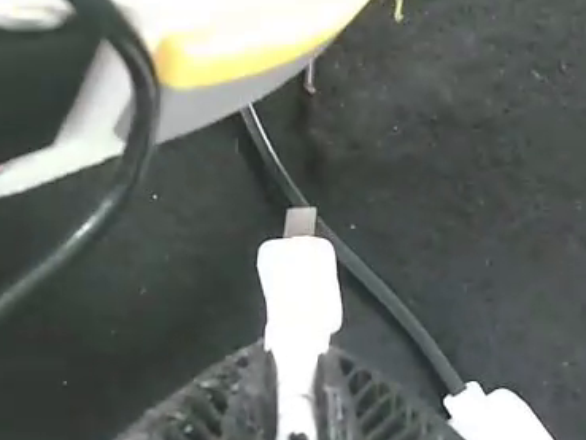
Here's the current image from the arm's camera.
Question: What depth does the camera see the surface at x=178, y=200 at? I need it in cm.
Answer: Close to 21 centimeters.

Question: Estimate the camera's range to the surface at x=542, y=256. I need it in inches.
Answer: Maybe 8 inches.

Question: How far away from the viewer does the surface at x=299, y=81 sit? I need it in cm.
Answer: It's roughly 21 centimeters from the lens.

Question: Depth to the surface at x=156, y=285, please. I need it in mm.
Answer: That's 215 millimeters.

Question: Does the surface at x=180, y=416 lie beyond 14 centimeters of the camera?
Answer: Nope.

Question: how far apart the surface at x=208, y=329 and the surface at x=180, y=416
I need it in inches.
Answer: 4 inches

